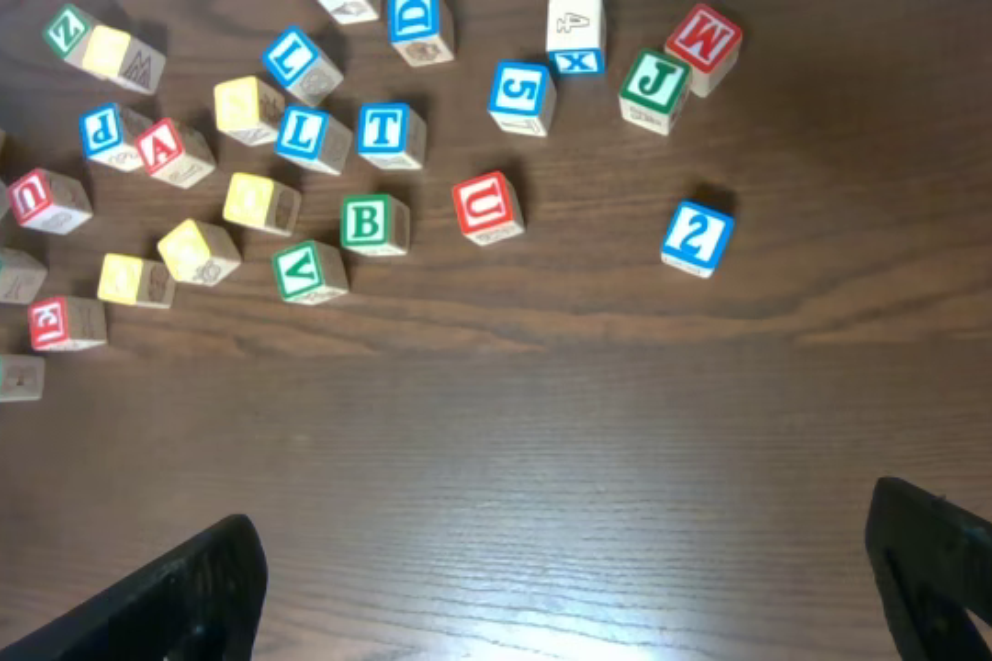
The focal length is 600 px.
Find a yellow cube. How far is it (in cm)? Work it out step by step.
Position in the image: (261, 208)
Edges: (255, 228), (269, 181)
Apparent span = sqrt((269 - 255)**2 + (228 - 181)**2) = 49 px
True span ~ 3.0 cm
Distance = focal length * true span / apparent span = 600 * 3.0 / 49 = 36.7 cm
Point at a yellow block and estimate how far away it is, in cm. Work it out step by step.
Position in the image: (122, 268)
Edges: (116, 301), (125, 256)
Apparent span = sqrt((125 - 116)**2 + (301 - 256)**2) = 46 px
True span ~ 2.9 cm
Distance = focal length * true span / apparent span = 600 * 2.9 / 46 = 37.8 cm
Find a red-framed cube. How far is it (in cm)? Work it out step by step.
Position in the image: (489, 217)
Edges: (477, 179), (498, 242)
Apparent span = sqrt((498 - 477)**2 + (242 - 179)**2) = 66 px
True span ~ 3.8 cm
Distance = focal length * true span / apparent span = 600 * 3.8 / 66 = 34.5 cm
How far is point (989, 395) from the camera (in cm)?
30.5
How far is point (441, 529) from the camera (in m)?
0.358
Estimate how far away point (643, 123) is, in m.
0.343
